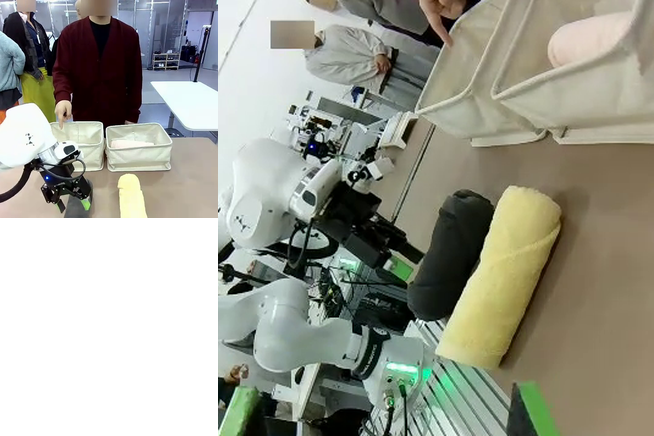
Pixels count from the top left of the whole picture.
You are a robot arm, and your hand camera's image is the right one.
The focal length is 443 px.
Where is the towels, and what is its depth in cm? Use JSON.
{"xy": [504, 290], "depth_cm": 48.5}
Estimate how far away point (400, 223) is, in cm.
112.8
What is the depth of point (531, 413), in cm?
11.6
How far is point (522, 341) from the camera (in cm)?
50.0
